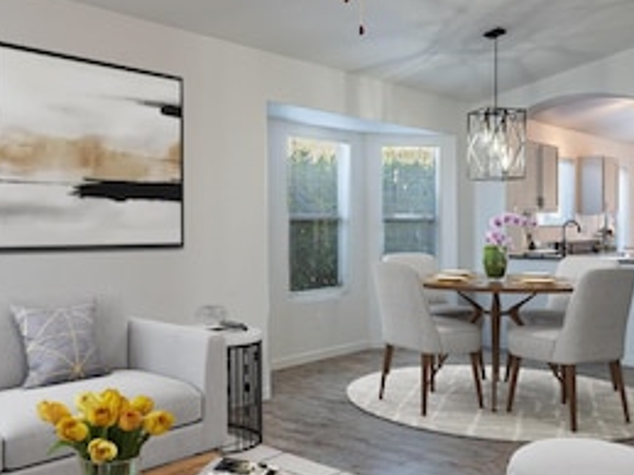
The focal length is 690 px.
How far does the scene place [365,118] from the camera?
6.10 m

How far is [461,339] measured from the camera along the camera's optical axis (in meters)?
4.67

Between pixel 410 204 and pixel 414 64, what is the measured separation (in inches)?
69.6

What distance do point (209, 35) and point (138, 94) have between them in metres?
0.75

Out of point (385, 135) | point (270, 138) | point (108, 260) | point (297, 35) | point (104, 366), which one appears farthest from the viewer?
point (385, 135)

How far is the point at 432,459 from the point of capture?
3735 mm

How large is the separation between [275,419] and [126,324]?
1275mm

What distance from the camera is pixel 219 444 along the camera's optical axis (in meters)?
3.47

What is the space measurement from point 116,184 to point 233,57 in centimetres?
136

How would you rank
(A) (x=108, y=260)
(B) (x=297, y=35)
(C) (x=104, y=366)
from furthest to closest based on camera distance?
(B) (x=297, y=35) > (A) (x=108, y=260) > (C) (x=104, y=366)

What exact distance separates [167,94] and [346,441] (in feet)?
7.97

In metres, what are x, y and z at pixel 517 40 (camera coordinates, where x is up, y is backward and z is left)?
(1.62, -5.66, -1.62)

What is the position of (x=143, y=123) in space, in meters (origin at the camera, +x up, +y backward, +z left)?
(0.72, -4.26, 1.11)

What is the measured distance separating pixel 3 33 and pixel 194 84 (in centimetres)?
132

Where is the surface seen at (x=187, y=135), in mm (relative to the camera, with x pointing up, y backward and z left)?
(687, -4550, 883)

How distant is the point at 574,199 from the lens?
9887mm

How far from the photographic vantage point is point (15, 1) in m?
3.65

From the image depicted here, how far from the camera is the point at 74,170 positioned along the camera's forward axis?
3.92 metres

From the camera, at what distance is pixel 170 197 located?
443cm

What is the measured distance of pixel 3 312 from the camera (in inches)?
130

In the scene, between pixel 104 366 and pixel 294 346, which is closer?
pixel 104 366

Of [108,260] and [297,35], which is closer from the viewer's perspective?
[108,260]

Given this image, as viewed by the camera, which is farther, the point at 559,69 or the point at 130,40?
the point at 559,69
